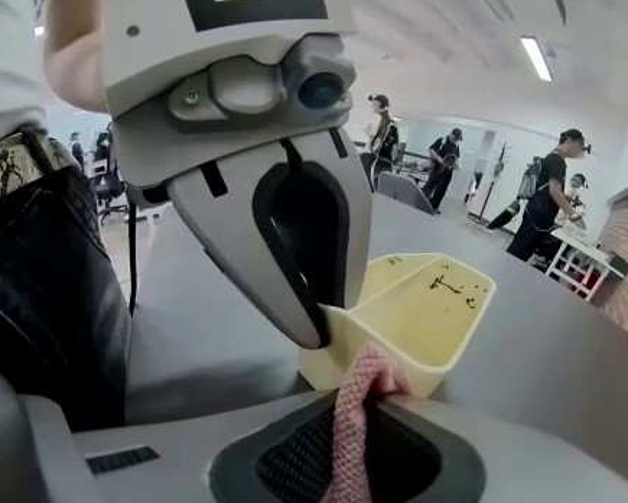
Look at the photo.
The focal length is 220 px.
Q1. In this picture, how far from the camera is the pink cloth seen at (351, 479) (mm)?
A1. 46 mm.

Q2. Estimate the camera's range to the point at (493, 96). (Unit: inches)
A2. 130.2 in.

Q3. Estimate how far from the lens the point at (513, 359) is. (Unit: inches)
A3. 6.8 in.

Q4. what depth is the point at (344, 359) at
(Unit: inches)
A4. 4.5 in.

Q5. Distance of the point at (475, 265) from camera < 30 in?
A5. Yes.

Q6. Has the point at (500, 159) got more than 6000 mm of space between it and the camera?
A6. No.

